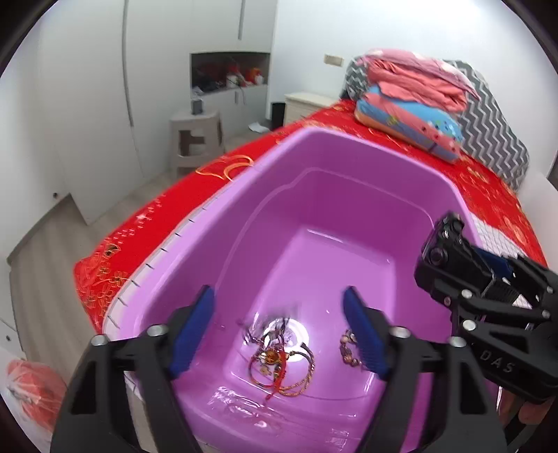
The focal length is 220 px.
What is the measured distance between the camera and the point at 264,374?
221 mm

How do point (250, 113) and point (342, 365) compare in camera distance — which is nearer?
point (342, 365)

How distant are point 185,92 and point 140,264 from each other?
1.410 metres

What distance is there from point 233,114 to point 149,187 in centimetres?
102.9

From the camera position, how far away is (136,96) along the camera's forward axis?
0.863 metres

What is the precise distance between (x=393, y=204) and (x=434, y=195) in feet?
0.237

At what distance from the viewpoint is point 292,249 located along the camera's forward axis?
0.362 m

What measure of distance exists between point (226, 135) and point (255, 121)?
0.435 metres

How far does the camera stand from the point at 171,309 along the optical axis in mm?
112

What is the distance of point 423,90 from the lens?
27.63 inches

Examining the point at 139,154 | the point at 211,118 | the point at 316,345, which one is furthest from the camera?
the point at 139,154

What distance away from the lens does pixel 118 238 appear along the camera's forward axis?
0.337m

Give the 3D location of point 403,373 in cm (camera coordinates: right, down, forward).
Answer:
(4.0, 4.6, 5.0)

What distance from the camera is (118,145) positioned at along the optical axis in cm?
94.5

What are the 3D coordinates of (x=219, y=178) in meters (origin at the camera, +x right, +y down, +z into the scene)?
(-0.145, -0.132, 0.494)

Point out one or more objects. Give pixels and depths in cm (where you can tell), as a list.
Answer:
- red bedspread (150,227): 36.7 cm
- beaded bracelet (349,352)
- purple plastic tub (335,146): 29.5 cm
- grey stool (195,139): 129.9 cm

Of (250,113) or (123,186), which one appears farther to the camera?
(250,113)

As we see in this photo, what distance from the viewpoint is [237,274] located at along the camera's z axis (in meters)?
0.202
